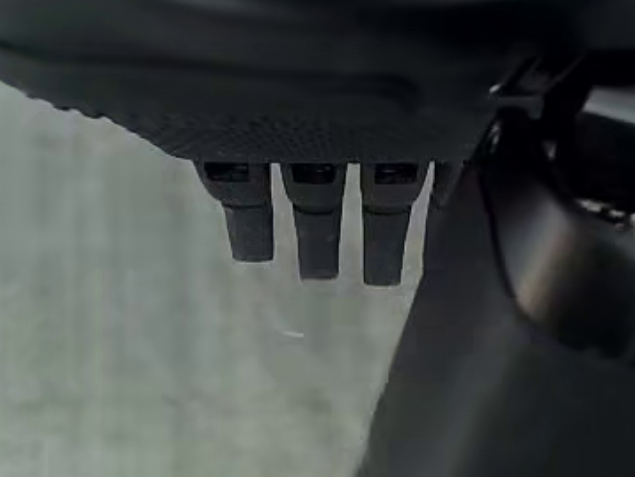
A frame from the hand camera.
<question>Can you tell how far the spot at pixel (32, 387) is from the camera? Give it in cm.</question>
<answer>Roughly 60.7 cm from the viewpoint.</answer>
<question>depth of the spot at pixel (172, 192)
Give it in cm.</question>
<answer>The camera is 63.3 cm from the spot at pixel (172, 192).</answer>
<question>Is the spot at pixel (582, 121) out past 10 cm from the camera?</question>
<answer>Nope</answer>
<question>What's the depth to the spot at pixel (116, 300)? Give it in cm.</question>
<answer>The camera is 61.9 cm from the spot at pixel (116, 300).</answer>
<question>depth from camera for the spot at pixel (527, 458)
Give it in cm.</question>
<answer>The spot at pixel (527, 458) sits about 7.0 cm away.</answer>
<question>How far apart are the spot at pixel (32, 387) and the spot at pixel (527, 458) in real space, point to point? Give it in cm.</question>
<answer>approx 64.7 cm</answer>
